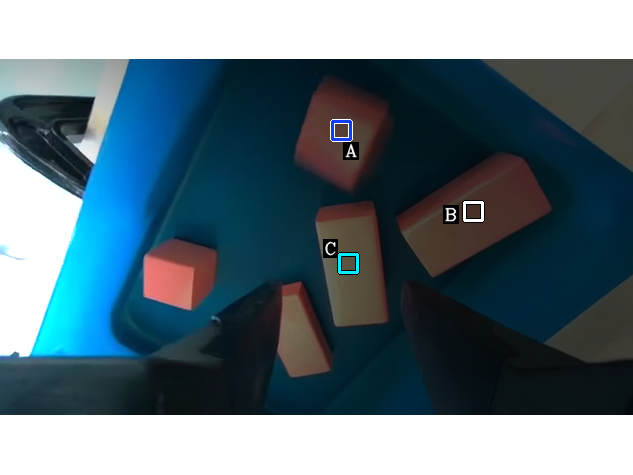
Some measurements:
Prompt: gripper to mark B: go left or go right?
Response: Right

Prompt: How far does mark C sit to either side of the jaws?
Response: Right by 0.2 in

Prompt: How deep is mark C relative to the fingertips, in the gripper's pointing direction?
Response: About 2.0 in

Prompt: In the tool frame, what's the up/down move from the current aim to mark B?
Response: Up by 0.7 in

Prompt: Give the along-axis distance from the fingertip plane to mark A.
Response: About 1.9 in

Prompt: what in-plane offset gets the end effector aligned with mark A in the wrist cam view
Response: Left by 0.0 in and up by 2.1 in

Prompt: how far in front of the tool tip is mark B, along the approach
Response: About 1.8 in

